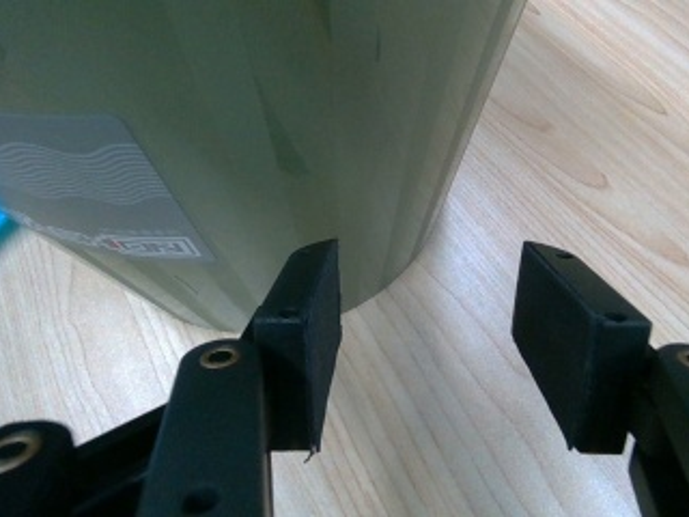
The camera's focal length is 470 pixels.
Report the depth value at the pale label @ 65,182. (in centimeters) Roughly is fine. 10 cm
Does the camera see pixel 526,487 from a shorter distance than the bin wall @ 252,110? no
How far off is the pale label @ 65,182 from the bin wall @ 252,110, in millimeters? 43 mm
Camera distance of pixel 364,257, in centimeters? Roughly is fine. 16 cm
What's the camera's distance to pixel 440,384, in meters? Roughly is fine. 0.18 m
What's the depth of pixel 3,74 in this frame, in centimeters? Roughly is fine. 7 cm
